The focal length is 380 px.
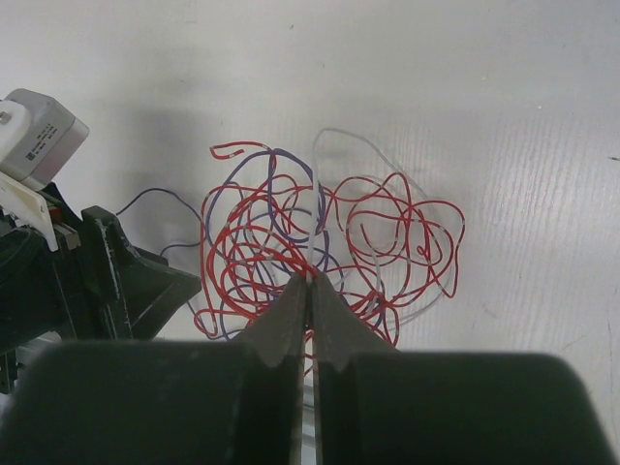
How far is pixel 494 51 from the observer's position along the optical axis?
22.2 cm

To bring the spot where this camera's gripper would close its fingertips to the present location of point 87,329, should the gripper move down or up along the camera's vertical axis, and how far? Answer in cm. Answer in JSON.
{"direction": "down", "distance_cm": 3.9}

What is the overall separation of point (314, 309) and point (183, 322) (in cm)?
26.4

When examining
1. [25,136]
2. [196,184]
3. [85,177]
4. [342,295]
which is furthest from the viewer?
[85,177]

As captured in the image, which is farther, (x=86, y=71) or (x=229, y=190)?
(x=86, y=71)

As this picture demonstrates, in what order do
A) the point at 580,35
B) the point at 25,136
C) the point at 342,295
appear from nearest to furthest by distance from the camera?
the point at 25,136 < the point at 580,35 < the point at 342,295

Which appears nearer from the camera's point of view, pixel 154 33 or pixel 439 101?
pixel 439 101

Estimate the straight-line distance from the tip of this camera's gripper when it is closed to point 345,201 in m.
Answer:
0.124

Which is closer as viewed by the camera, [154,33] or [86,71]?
[154,33]

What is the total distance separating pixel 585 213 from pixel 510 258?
0.155 feet

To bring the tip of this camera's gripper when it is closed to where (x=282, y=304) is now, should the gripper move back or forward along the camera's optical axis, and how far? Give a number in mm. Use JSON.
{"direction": "back", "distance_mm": 46}

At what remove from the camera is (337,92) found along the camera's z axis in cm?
25.6

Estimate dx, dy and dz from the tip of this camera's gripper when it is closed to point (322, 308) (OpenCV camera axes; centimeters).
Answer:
(0.4, 0.3, -4.9)

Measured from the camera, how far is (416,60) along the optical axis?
23.7cm

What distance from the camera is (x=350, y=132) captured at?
0.257 meters

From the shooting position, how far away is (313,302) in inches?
4.24

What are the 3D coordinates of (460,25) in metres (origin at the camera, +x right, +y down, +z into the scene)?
(0.088, -0.124, 0.226)

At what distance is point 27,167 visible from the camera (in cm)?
17.9

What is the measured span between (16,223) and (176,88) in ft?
0.516

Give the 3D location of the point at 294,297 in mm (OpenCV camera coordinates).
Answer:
(-6, 19, 108)

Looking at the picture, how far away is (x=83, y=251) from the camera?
0.667 ft

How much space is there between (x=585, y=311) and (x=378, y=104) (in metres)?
0.180

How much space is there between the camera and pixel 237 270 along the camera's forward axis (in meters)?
0.302

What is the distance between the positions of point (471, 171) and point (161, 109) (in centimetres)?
24.2

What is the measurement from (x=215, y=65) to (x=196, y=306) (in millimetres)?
196

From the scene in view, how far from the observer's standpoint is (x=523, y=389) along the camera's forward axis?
0.099 ft

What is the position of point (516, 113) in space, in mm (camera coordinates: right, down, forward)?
(119, -70, 221)
